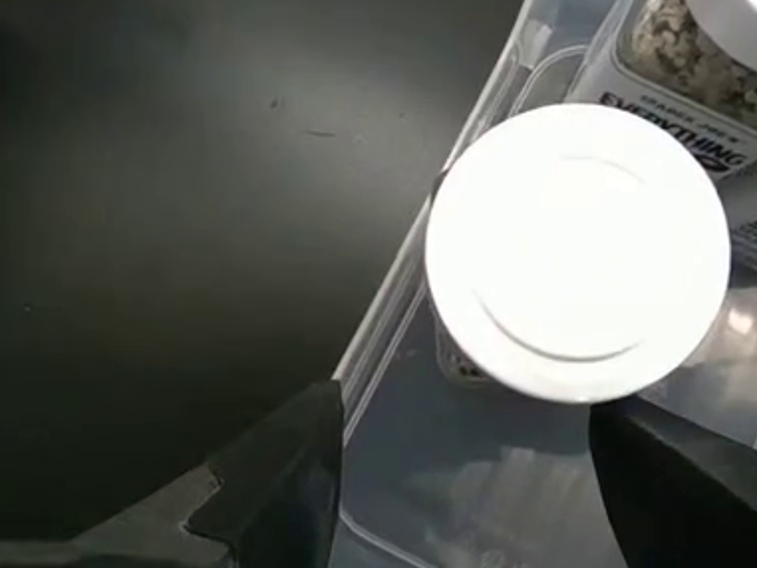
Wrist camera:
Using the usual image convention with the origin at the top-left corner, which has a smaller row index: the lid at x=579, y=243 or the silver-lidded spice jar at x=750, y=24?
the silver-lidded spice jar
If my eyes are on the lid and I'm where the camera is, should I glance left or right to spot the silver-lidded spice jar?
right
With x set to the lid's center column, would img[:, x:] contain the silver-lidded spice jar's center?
yes
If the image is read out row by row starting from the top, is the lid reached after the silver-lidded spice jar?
yes
